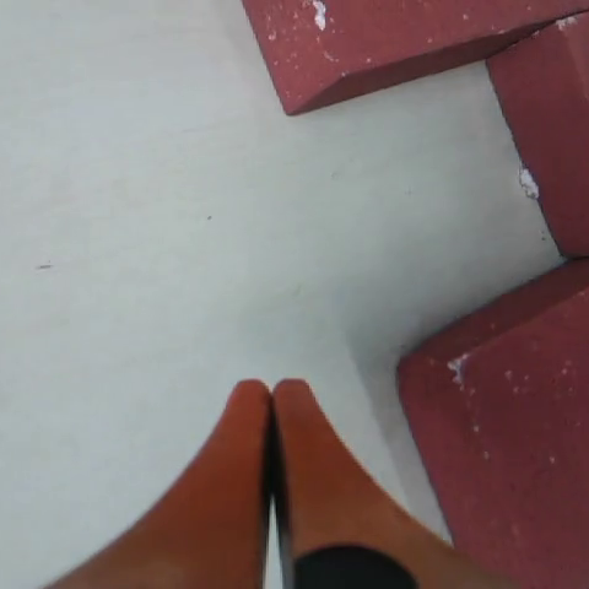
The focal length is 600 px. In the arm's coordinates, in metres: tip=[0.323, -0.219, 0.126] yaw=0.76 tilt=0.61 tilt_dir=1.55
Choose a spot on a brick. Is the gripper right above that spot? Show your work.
Brick: pixel (531, 399)
Where the gripper would land: (119, 367)
Gap right in the image ≈ 0.160 m
Gap up in the image ≈ -0.015 m
Image right, in the arm's axes = (cos(yaw), sin(yaw)) = (cos(0.76), sin(0.76)) = (0.725, 0.689)
Image up, in the arm's axes = (-sin(yaw), cos(yaw)) = (-0.689, 0.725)
Move = gap right × image right + gap up × image up = 0.160 × (0.725, 0.689) + (-0.015) × (-0.689, 0.725) = (0.126, 0.099) m
Goal = tip + move = (0.323, -0.219) + (0.126, 0.099) = (0.449, -0.120) m
Distance to move = √(0.126² + 0.099²) = 0.160 m
Lined up (within 0.02 m)? 0.160 ≥ 0.02, so no
